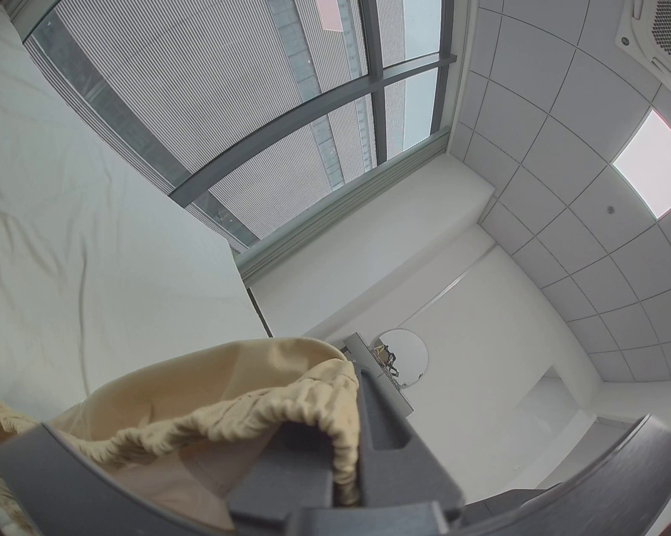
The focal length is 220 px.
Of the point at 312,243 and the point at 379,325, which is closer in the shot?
the point at 312,243

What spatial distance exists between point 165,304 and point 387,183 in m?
2.212

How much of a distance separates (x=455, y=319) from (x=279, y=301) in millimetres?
2011

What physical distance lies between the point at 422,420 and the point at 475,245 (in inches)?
89.19

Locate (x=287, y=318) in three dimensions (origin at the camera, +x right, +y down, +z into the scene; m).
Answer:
(-0.455, 0.486, 2.049)

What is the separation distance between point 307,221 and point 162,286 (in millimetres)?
1469

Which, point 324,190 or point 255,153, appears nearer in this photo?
point 255,153

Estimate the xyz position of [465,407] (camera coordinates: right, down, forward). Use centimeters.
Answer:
(146.8, 163.3, 203.8)

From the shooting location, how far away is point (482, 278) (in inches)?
96.38

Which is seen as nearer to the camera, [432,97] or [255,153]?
[255,153]

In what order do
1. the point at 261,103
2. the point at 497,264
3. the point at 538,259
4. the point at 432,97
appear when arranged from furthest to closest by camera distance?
the point at 497,264, the point at 538,259, the point at 432,97, the point at 261,103

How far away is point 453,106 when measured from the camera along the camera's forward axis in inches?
69.08

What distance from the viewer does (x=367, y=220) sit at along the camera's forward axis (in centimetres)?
221.4

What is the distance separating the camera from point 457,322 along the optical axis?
2.364 metres

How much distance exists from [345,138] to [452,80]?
1298 millimetres

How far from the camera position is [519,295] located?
2.284 meters

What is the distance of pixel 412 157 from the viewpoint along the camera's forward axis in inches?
82.06

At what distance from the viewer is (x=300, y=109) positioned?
128.4 cm

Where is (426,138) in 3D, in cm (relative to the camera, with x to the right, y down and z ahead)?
(101.9, -143.0, 207.1)

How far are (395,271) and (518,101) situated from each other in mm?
1910

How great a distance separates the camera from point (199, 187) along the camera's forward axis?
123.8 cm

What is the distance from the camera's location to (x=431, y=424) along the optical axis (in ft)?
6.756

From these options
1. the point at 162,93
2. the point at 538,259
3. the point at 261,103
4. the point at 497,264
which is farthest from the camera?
the point at 497,264
